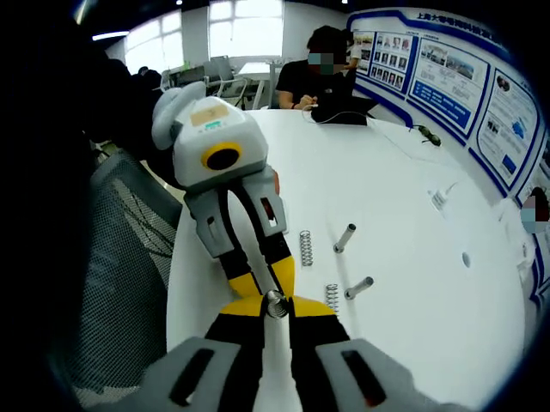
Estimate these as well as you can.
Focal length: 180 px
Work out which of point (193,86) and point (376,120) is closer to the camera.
Point (193,86).
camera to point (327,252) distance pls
Estimated at 0.256 m.
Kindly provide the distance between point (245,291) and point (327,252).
Close to 0.155 m.
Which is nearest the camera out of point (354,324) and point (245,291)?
That's point (245,291).
